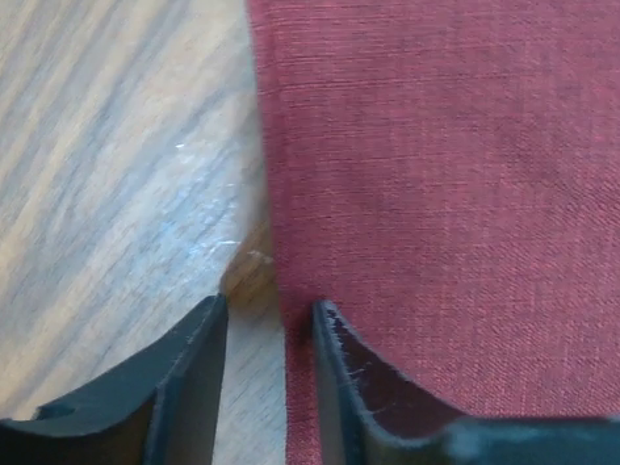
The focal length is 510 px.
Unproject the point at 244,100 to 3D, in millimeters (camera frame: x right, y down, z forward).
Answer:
(-18, -36, 138)

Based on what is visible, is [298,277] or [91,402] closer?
[91,402]

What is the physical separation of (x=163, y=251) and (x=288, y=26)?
7.3cm

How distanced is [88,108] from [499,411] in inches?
5.93

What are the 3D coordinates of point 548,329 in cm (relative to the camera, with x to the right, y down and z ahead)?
(6.9, 2.8, 15.0)

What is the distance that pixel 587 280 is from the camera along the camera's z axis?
145 mm

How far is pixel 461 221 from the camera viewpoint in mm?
143

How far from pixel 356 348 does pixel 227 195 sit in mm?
63

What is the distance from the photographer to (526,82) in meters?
0.13

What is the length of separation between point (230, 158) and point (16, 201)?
0.07 m

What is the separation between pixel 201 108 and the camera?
139 mm

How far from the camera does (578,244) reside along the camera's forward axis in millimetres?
143

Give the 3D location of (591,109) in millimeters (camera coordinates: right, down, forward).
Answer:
(73, -32, 133)

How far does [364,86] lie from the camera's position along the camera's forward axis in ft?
0.44

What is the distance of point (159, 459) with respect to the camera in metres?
0.07

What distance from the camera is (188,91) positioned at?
0.14 m

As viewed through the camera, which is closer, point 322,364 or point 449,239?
point 322,364

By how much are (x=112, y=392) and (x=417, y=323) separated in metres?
0.10

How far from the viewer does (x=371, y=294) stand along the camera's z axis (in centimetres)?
15.0

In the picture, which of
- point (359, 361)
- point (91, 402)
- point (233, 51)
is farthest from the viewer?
point (233, 51)

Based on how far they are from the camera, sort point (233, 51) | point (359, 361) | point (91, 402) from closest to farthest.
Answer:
point (91, 402) → point (359, 361) → point (233, 51)

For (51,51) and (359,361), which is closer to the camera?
(359,361)
